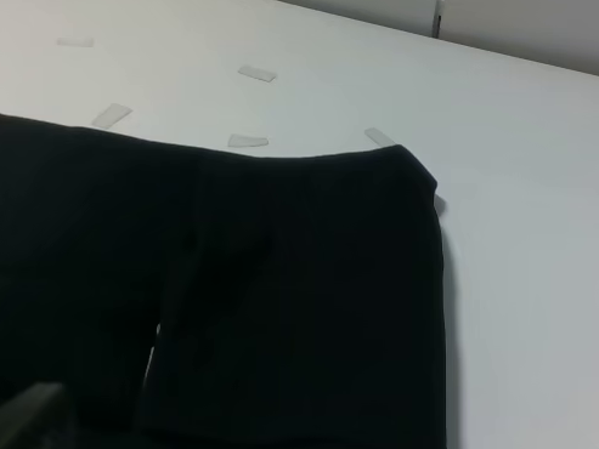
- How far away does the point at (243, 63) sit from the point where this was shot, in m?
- 0.637 meters
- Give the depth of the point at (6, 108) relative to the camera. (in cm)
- 58.2 centimeters
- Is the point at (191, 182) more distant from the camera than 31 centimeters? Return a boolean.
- true
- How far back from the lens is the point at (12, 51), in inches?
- 24.9 inches
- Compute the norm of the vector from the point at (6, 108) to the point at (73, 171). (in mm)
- 126 millimeters
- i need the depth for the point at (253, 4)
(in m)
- 0.703 meters
